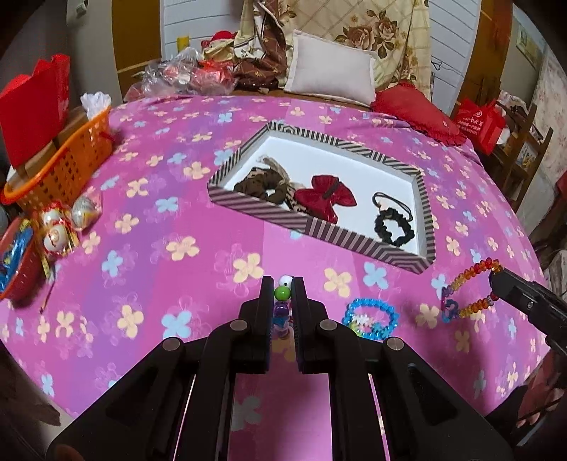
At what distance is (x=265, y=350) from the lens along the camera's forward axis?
0.070m

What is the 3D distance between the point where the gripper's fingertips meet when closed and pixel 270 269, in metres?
0.123

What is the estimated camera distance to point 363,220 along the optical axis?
1.021ft

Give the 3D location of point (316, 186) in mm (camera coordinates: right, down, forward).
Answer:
(57, -72, 335)

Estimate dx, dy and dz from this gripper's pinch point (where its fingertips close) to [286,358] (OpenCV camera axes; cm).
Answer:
(0.6, 9.1, 6.1)

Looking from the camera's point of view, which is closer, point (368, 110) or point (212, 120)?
point (212, 120)

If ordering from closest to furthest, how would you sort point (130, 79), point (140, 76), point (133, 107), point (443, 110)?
point (133, 107) → point (140, 76) → point (130, 79) → point (443, 110)

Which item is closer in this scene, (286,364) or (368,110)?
(286,364)

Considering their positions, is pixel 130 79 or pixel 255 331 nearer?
pixel 255 331

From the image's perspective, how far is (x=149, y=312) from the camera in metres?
0.203

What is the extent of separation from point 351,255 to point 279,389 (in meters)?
0.185

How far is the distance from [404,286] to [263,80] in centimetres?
85.4

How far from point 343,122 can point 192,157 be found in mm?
379

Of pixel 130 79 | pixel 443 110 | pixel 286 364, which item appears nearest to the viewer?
pixel 286 364

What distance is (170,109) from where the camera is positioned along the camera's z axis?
0.549 metres

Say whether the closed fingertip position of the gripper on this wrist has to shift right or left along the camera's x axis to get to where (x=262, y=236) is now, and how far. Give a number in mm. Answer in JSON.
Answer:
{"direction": "left", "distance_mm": 23}

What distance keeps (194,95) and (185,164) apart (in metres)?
0.485

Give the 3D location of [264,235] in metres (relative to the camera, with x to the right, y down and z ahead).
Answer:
(-0.021, 0.005, 0.281)

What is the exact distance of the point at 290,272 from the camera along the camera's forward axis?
252 mm

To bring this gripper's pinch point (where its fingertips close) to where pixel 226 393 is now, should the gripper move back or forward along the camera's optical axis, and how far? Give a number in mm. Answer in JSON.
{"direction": "back", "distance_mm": 81}

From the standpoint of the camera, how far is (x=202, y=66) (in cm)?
68.1

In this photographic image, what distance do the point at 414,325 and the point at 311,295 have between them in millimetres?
139

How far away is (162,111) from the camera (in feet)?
1.733

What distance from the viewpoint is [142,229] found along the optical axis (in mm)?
269

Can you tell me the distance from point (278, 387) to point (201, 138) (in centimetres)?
47.2

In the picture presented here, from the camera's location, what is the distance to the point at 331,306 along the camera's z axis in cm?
22.9

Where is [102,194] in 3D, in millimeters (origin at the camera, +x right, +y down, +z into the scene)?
(-330, -71, 302)
